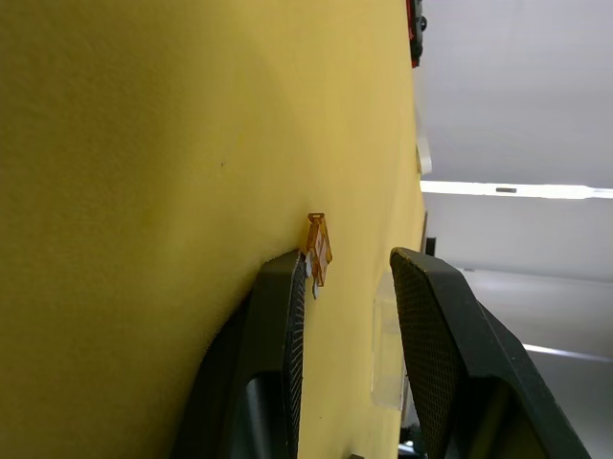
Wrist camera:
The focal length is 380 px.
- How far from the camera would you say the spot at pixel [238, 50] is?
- 7 cm
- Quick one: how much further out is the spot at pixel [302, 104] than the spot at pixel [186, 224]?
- 4 cm
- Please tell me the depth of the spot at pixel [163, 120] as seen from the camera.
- 6 cm
